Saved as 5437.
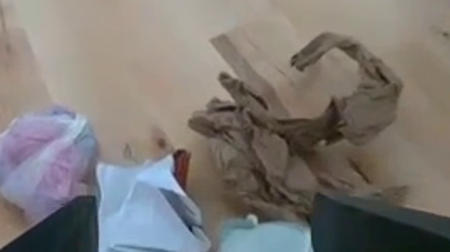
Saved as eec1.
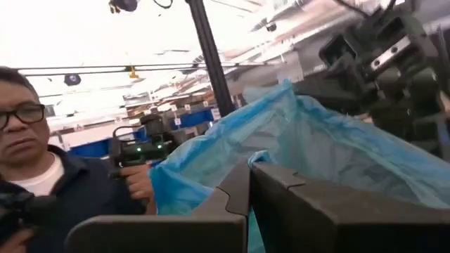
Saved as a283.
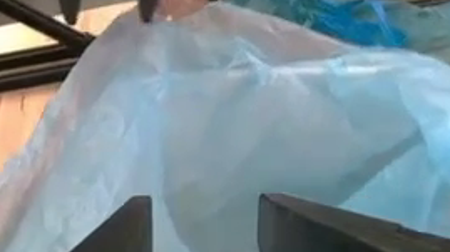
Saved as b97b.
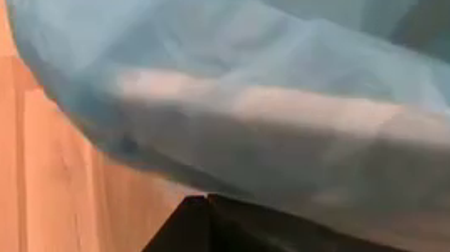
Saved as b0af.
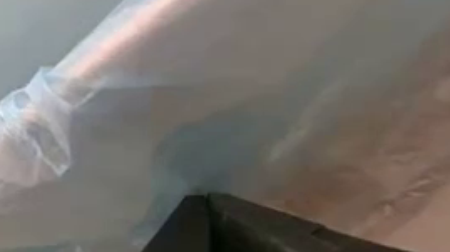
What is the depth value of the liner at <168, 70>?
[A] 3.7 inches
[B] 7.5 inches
A
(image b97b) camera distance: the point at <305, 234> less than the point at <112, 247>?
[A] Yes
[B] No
A
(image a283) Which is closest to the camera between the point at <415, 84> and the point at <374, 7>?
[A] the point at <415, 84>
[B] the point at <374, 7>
A
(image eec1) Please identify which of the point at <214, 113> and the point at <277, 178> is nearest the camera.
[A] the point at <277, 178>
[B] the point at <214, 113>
A
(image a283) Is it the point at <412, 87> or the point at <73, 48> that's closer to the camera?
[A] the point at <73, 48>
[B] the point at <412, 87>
B
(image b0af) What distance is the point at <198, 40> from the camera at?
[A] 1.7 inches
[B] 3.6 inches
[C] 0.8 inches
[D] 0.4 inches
B
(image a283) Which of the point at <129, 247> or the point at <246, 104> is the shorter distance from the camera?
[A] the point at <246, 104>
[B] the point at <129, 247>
B
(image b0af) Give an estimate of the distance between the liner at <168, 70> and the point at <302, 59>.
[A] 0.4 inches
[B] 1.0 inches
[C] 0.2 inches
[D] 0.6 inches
B
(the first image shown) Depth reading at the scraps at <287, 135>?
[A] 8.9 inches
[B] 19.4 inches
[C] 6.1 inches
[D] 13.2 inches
A
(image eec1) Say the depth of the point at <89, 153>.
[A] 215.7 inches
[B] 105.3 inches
B
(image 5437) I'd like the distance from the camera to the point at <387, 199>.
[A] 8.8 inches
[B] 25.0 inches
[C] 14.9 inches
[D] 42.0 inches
A
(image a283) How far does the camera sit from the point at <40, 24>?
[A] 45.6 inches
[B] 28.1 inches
B
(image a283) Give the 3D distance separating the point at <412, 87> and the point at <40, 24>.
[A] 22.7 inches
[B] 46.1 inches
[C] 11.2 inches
A
